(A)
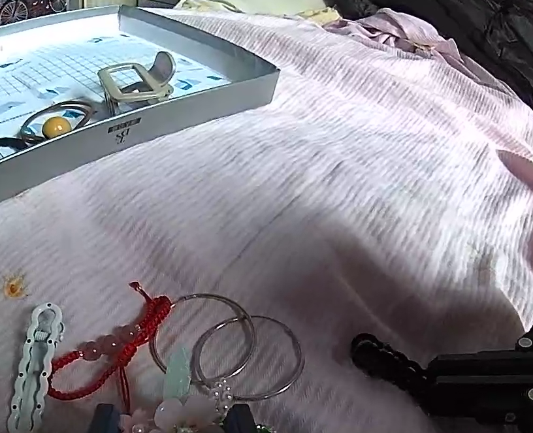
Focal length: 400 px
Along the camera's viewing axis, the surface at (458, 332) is 19.4cm out.
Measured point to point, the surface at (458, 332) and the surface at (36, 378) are 20.5cm apart.
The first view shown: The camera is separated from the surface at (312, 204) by 25.0cm.
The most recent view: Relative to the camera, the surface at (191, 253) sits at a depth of 19.7cm.
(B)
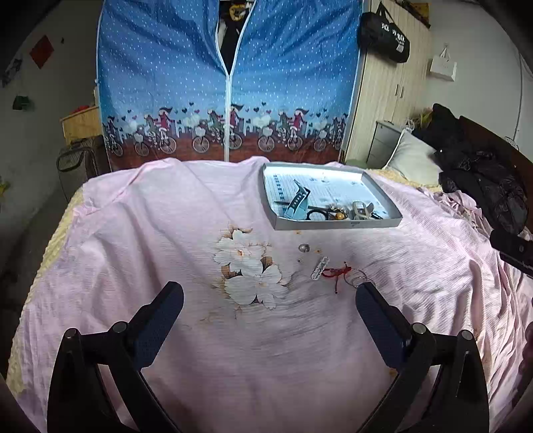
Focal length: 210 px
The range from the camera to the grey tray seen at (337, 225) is 43.9cm.
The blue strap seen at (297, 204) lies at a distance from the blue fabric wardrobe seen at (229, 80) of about 85.9cm.
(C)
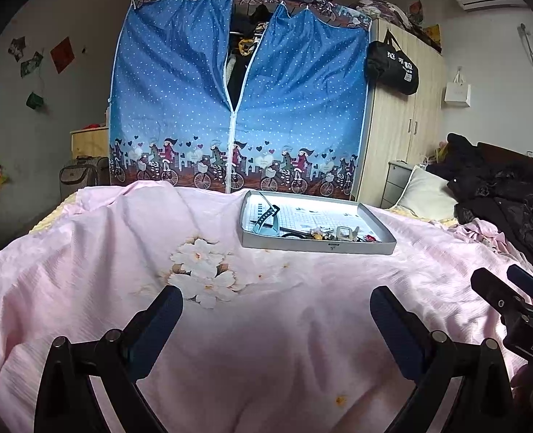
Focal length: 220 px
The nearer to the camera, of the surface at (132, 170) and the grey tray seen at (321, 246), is the grey tray seen at (321, 246).
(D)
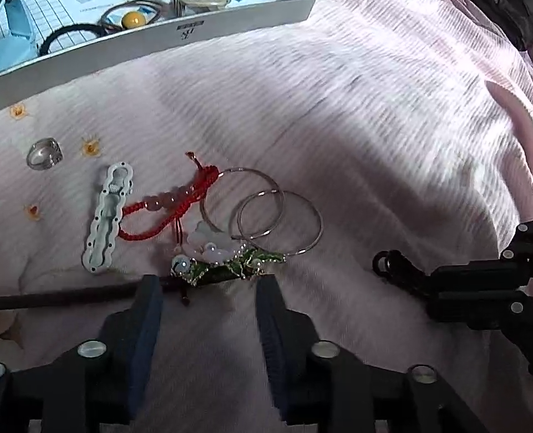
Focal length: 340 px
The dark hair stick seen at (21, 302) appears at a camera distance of 11.5cm.
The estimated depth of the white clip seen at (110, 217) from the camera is 15.1cm.
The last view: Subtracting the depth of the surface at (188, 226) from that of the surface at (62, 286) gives -4.0cm.
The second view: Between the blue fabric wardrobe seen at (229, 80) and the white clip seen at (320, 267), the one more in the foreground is the white clip.
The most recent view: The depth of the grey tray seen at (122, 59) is 20.4cm.
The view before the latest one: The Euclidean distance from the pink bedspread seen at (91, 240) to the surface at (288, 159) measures 106.2cm.
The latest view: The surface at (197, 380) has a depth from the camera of 11.8cm.
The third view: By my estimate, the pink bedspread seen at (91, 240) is 29.5cm from the camera.
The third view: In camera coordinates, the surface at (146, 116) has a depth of 102.8cm.
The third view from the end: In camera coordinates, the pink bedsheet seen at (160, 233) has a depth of 32.6cm.
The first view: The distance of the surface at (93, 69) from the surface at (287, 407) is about 33.0cm.
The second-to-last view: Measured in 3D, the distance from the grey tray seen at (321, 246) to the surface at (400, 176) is 117.0cm.
